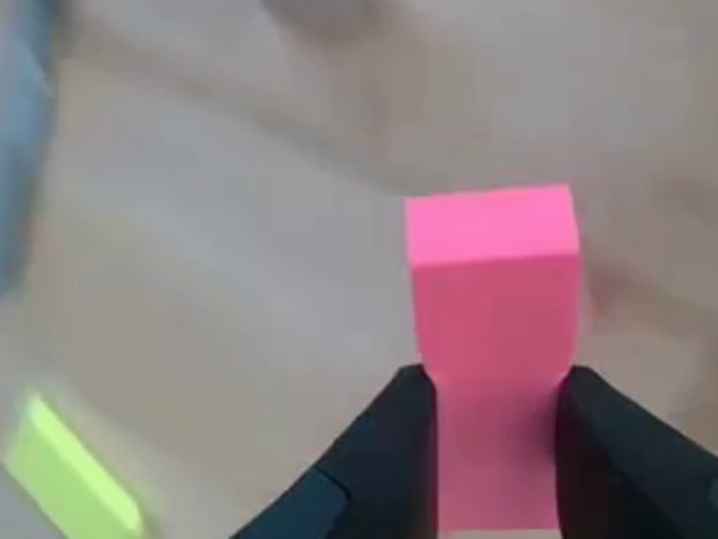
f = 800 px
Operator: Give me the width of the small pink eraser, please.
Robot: 0.02 meters
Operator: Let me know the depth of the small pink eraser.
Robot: 0.09 meters
